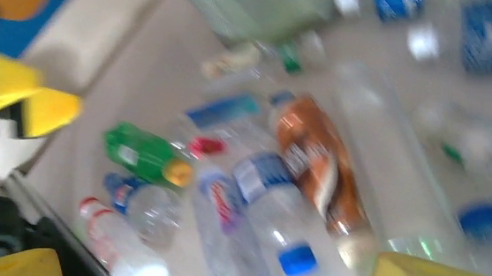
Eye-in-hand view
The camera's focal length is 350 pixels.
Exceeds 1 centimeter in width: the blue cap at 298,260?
yep
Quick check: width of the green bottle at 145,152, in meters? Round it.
It measures about 0.06 meters.
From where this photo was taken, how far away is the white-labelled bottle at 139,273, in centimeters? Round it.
35 centimeters.
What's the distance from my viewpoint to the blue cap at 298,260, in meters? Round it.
Maybe 0.30 meters.
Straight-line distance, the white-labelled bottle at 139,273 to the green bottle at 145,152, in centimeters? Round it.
Somewhere around 16 centimeters.
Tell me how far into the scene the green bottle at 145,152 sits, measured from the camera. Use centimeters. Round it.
Depth: 45 centimeters.
